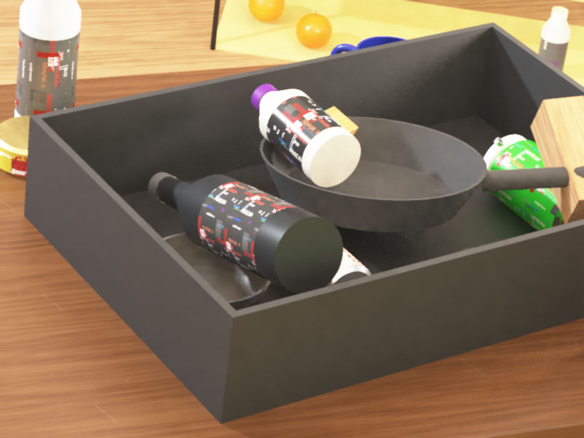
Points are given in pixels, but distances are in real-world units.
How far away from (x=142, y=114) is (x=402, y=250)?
310mm

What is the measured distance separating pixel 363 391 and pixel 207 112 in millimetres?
417

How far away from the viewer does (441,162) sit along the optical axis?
8.241ft

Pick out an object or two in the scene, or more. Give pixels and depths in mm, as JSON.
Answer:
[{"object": "pan", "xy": [403, 179], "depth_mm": 2500}, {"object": "bottle", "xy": [306, 135], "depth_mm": 2386}]

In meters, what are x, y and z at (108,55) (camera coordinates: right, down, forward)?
(-0.336, -0.299, 4.257)

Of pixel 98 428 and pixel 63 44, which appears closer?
pixel 98 428

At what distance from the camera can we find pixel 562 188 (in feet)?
7.97

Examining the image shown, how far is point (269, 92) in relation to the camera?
247.1cm

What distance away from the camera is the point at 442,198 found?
235.2 cm

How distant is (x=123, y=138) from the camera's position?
245.4 cm

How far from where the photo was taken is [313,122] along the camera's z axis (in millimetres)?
2394

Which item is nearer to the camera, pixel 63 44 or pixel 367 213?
pixel 367 213

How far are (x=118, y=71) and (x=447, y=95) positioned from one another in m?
1.60

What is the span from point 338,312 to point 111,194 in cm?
26.1

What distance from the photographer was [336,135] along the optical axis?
237.5cm

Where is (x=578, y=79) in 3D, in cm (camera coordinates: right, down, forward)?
(53.7, -26.2, 435.6)

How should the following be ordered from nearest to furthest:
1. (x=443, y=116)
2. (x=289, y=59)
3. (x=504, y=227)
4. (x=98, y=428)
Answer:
(x=98, y=428)
(x=504, y=227)
(x=443, y=116)
(x=289, y=59)

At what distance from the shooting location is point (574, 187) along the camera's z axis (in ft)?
7.87
